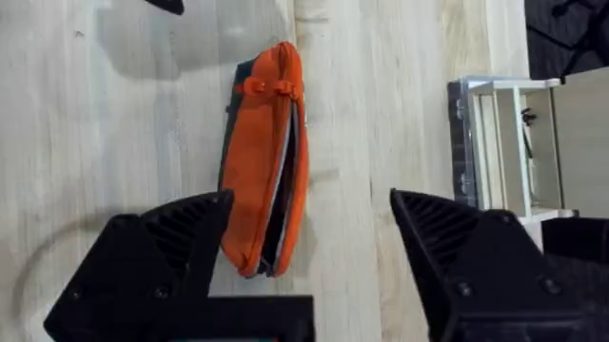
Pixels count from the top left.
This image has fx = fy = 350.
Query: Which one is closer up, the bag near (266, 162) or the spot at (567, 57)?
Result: The bag near (266, 162)
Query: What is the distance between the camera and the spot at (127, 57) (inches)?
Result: Approx. 13.7in
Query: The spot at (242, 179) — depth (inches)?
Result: Approx. 13.1in
